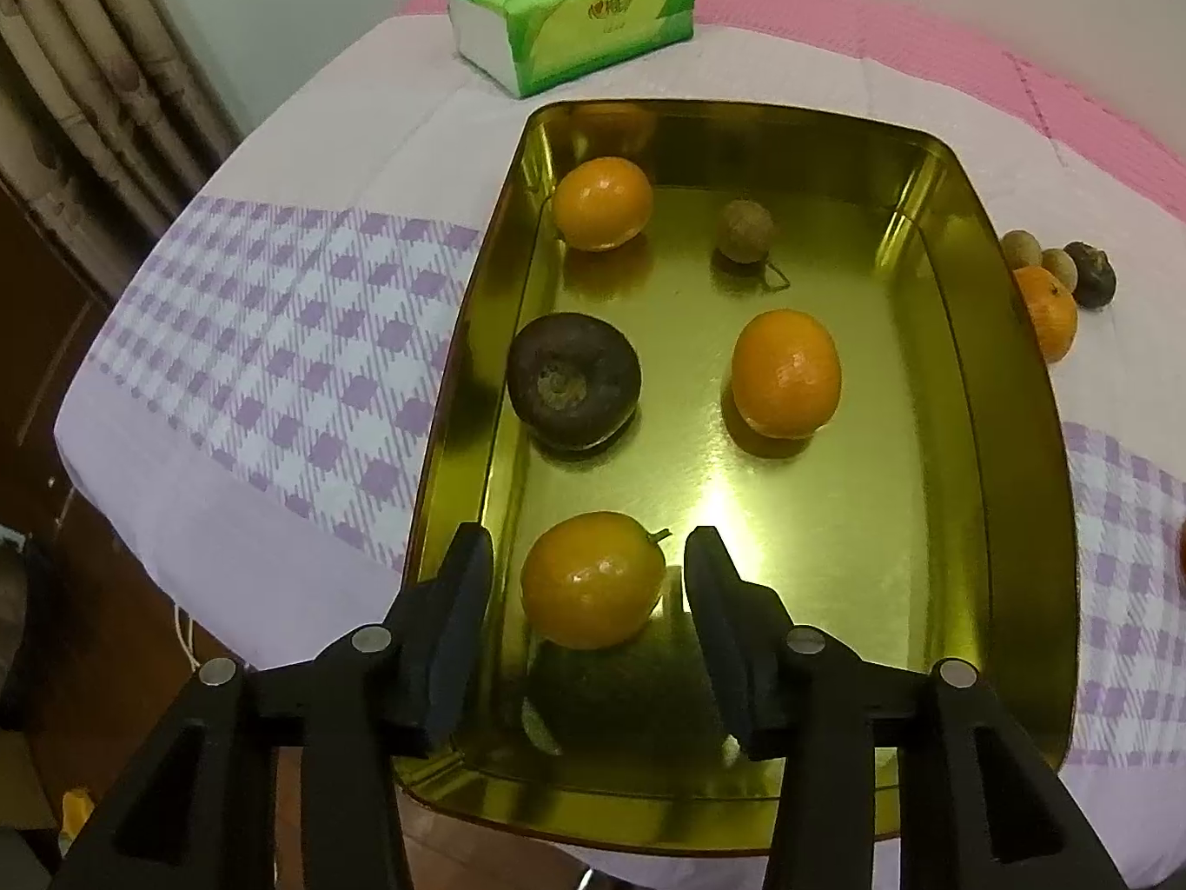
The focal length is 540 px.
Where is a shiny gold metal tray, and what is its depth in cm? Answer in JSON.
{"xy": [1010, 367], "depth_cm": 13.6}
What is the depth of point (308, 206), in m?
0.253
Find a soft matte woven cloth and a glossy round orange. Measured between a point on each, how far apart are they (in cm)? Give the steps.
Soft matte woven cloth: pixel (280, 332), depth ≈ 21.4 cm
Glossy round orange: pixel (593, 580), depth ≈ 12.5 cm
Difference in the image plane ≈ 15.9 cm
Depth difference = 21.4 − 12.5 = 8.9 cm
Total distance = √(difference in the image plane² + depth difference²) = √(15.9² + 8.9²) = 18.2 cm
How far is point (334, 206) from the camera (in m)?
0.248
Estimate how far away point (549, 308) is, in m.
0.199
